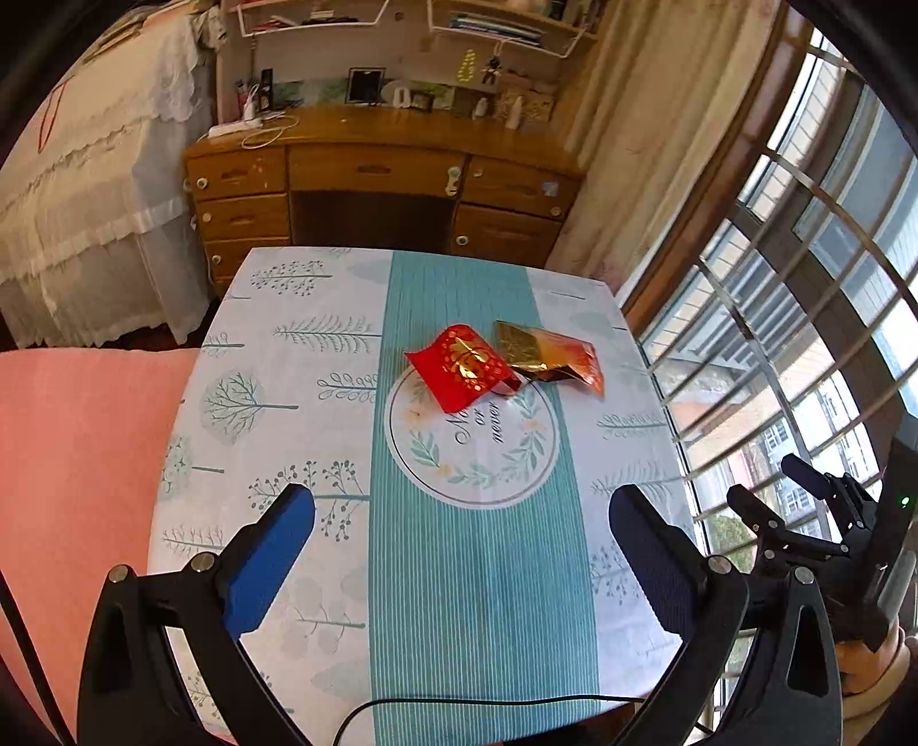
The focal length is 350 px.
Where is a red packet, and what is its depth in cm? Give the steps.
Position in the image: (460, 366)
Opposite edges: (431, 391), (493, 350)
Size in the image = √((493 - 431)² + (391 - 350)²) = 74 px
True size ≈ 8.4 cm
Depth = focal length · true size / size in the image = 350 · 8.4 / 74 = 39.7 cm
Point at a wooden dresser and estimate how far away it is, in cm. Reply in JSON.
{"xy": [377, 177], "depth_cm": 81.6}
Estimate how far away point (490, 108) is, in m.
1.012
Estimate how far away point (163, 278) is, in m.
0.832
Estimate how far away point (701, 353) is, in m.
1.373
